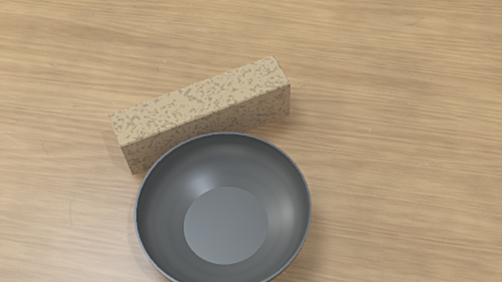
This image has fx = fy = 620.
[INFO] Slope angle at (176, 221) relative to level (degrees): 23
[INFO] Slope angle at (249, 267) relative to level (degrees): 25
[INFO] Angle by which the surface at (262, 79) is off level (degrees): 0
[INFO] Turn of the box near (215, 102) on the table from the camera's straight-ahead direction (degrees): 70
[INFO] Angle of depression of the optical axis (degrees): 58
